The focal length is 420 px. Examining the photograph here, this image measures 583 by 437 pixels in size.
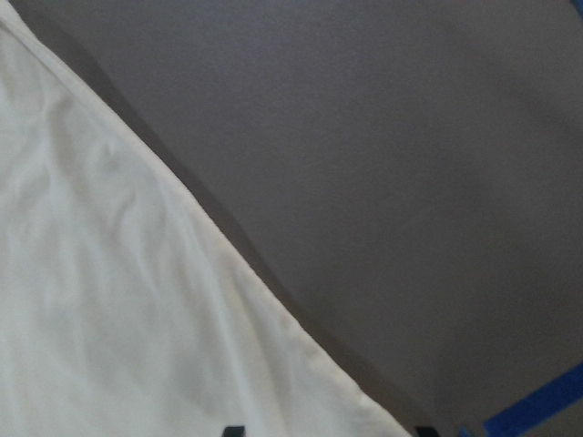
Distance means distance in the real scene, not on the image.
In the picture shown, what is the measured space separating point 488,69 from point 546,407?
127mm

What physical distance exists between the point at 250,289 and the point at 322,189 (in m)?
0.051

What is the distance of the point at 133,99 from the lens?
0.631ft

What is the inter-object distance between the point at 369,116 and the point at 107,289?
0.137 m

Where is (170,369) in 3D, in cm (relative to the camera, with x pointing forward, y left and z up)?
(18.1, 5.2, -6.5)

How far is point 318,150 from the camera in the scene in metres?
0.173

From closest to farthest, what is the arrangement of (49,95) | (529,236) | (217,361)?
(529,236), (217,361), (49,95)

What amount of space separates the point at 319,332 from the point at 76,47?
0.173 m

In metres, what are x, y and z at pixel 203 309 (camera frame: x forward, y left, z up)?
(0.179, 0.038, -0.039)

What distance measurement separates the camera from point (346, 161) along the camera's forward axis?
0.171m

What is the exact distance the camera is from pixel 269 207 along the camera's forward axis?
0.177 meters

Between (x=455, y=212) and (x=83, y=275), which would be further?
(x=83, y=275)

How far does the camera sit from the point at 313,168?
17.3 centimetres

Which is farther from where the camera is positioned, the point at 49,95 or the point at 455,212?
the point at 49,95

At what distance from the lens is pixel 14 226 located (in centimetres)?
19.9

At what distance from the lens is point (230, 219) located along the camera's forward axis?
0.180m

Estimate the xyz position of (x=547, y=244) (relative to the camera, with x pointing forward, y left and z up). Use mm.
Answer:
(154, -93, -10)

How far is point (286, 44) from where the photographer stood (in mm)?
178

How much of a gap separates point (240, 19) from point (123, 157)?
0.080 metres

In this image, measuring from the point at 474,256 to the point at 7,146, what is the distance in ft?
0.711

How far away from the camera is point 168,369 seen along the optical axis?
0.181m

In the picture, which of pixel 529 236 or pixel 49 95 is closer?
pixel 529 236

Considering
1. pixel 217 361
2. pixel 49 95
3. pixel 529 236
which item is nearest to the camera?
pixel 529 236
